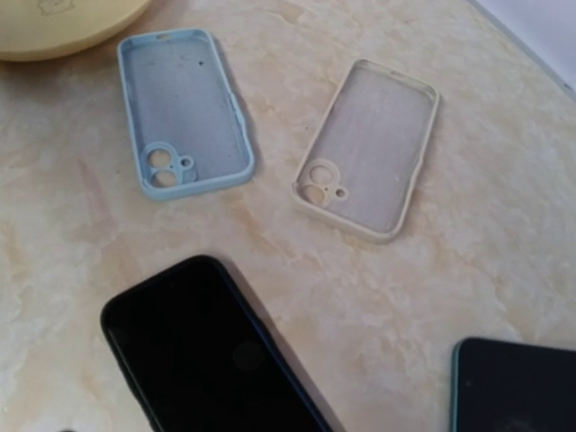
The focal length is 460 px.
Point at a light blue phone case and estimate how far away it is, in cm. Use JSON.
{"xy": [189, 134], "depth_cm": 30.9}
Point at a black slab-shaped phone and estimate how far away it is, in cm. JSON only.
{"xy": [202, 364], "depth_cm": 23.0}
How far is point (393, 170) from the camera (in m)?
0.313
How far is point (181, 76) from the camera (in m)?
0.336
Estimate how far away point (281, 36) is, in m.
0.374
